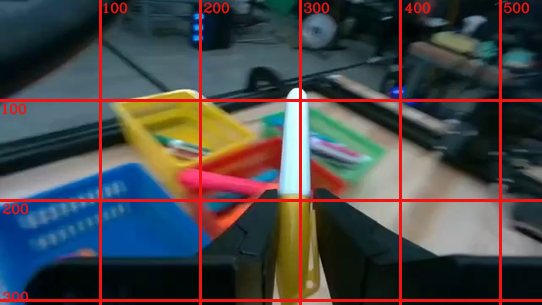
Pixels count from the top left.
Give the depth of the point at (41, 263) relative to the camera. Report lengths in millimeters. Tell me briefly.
Close to 224 millimeters.

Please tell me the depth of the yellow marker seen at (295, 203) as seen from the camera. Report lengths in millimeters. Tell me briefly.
About 97 millimeters from the camera.

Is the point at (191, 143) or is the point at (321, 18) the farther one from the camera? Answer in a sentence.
The point at (321, 18), it's more distant.

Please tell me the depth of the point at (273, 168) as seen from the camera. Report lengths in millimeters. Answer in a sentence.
I'd say 362 millimeters.

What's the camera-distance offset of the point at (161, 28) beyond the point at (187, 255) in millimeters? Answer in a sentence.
The point at (161, 28) is farther by 3436 millimeters.

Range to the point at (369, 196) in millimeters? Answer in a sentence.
It's roughly 386 millimeters from the lens.

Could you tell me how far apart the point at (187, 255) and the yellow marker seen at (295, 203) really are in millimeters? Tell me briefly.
About 170 millimeters, straight-line.

